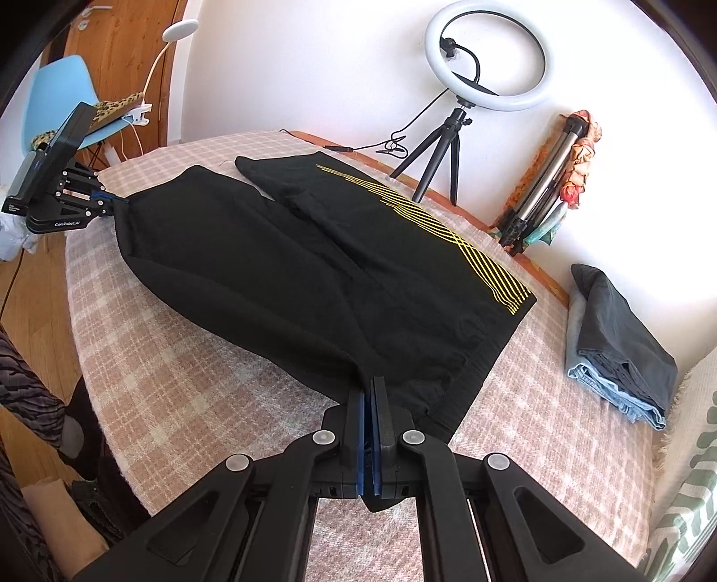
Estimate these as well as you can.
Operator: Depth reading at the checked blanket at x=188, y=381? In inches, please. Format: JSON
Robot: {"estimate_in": 6}
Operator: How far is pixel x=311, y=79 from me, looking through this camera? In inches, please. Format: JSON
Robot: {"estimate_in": 23}
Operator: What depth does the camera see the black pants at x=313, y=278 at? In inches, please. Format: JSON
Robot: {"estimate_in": 9}
